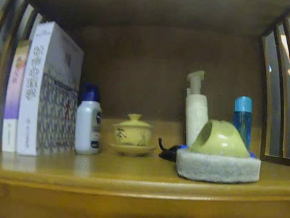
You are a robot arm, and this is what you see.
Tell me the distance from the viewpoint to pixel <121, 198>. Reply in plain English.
In camera coordinates, pixel <121, 198> has a depth of 0.156 m.

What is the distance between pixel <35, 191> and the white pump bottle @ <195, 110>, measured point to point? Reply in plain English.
The estimated distance from the white pump bottle @ <195, 110> to pixel <35, 191> is 0.348 m.

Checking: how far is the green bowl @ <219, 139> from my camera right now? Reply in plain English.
The distance from the camera to the green bowl @ <219, 139> comes out to 0.196 m.

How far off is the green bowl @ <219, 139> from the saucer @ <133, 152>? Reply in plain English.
distance from the saucer @ <133, 152> to the green bowl @ <219, 139> is roughly 0.226 m

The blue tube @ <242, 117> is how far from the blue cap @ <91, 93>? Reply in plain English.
The actual distance between the blue cap @ <91, 93> and the blue tube @ <242, 117> is close to 0.286 m.

